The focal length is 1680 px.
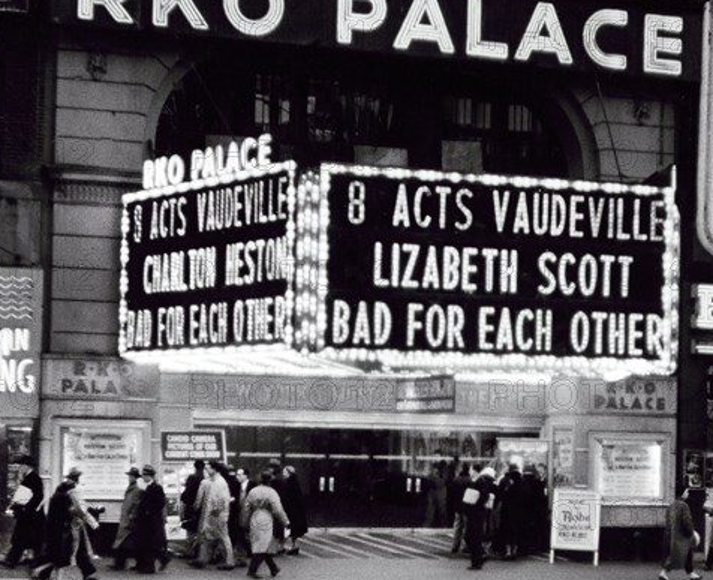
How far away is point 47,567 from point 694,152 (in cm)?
1588

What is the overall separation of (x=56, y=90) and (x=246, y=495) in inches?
315

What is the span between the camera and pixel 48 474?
29602mm

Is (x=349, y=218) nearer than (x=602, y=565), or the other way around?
(x=349, y=218)

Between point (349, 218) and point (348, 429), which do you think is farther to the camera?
point (348, 429)

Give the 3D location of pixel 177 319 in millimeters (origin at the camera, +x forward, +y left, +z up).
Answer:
(28524, 3033, -508)

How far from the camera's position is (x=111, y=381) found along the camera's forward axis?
30.3m

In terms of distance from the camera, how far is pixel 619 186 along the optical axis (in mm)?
27985

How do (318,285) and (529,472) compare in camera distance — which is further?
(529,472)

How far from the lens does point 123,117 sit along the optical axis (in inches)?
1203

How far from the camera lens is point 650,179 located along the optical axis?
28913 millimetres

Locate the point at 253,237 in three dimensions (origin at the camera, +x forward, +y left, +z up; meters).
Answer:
(26.47, 1.61, 0.82)

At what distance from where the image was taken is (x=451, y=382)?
30.8 m

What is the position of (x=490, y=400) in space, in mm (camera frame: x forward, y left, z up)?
(33639, -2670, -2207)

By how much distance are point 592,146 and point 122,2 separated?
9696mm

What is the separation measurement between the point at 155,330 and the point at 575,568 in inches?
335

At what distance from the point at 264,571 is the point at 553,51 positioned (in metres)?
11.7

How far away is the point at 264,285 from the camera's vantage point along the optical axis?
26190 millimetres

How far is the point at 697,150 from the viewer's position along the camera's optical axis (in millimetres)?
33515

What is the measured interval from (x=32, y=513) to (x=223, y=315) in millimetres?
4339

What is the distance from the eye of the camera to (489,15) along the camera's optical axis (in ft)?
106
